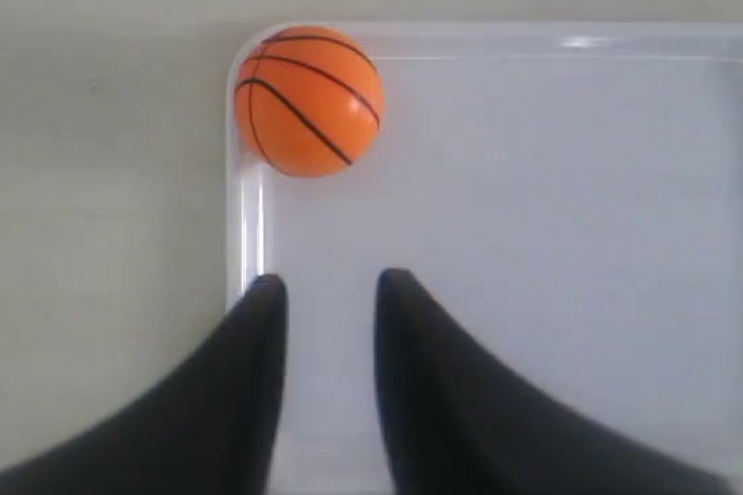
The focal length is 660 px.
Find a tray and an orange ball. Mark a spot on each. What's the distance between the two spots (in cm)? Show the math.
Tray: at (577, 217), depth ≈ 30.2 cm
Orange ball: at (308, 101), depth ≈ 24.0 cm
Gap in the image plane ≈ 12.8 cm
Depth gap = 30.2 - 24.0 = 6.2 cm
Total distance = sqrt(gap in the image plane^2 + depth gap^2) = sqrt(12.8^2 + 6.2^2) = 14.2 cm
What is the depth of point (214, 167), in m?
0.294
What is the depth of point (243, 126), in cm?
25.6
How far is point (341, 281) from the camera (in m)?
0.291
